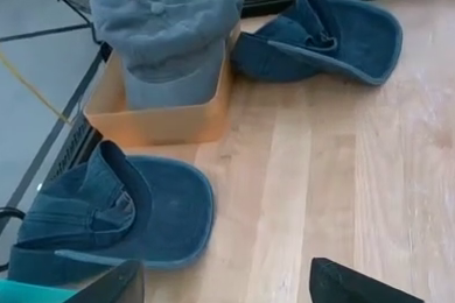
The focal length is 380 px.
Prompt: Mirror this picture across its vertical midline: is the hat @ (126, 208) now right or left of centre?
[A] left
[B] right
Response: [B] right

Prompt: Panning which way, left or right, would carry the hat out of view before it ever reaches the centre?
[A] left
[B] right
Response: [B] right

